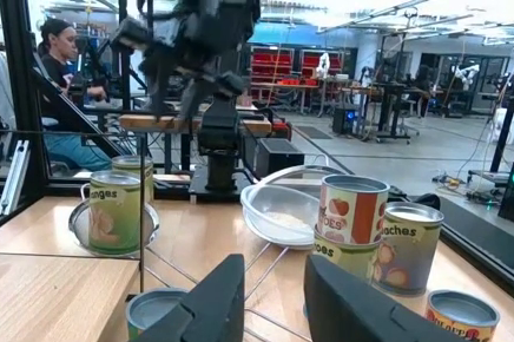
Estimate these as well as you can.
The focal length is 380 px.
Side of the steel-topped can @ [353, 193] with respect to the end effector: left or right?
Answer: Right
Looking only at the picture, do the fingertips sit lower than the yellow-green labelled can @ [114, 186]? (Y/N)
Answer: Y
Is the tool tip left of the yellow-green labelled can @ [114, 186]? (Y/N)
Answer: N
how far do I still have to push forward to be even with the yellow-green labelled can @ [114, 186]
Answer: 33.9 cm
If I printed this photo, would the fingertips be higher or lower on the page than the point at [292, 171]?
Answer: Lower
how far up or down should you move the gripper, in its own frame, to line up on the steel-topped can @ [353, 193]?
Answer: 5.0 cm down
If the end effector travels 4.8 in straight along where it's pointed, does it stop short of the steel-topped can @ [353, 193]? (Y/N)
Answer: Y
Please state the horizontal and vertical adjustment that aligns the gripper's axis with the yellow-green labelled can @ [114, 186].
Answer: 16.1 cm left, 7.5 cm down
